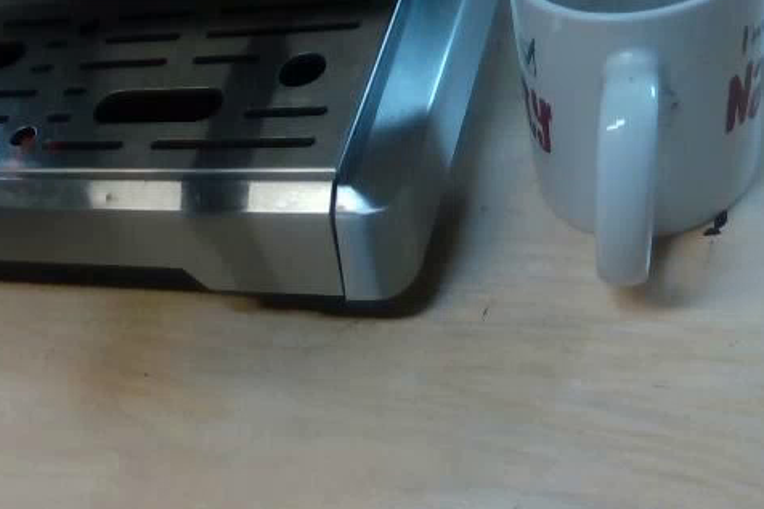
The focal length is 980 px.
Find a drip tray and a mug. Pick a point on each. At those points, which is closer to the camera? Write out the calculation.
Drip tray: at (134, 134), depth ~ 37.7 cm
Mug: at (638, 98), depth ~ 28.1 cm
Depths: 28.1 < 37.7
Closer to the camera: mug
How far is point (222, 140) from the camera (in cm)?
36.1
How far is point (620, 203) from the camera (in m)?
0.288
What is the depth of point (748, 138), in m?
0.335
